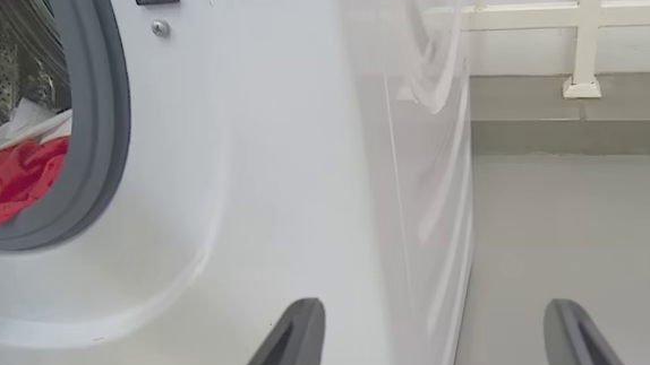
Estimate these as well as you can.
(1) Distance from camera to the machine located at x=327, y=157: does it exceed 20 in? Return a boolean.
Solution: False
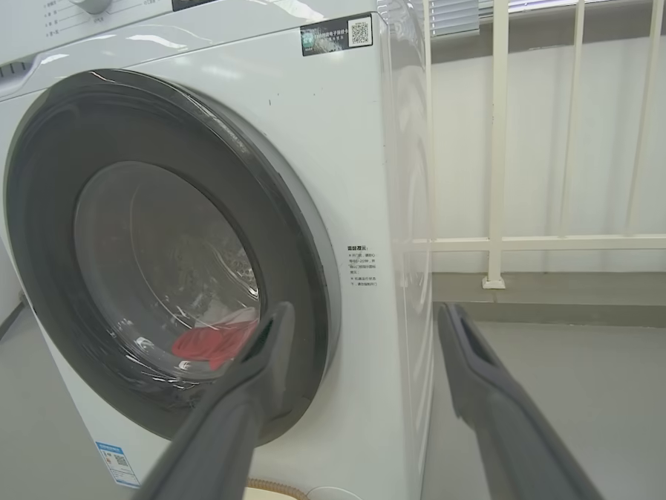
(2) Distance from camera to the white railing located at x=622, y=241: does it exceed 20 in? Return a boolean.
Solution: True
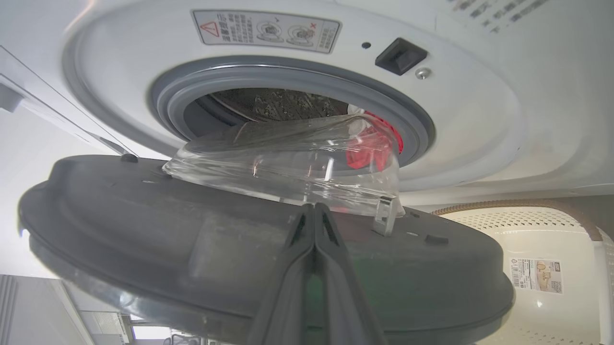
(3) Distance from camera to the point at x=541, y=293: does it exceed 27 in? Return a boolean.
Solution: False
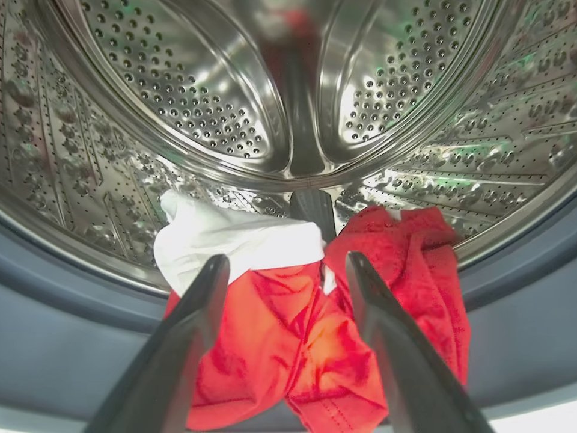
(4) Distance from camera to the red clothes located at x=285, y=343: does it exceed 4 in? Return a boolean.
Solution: True
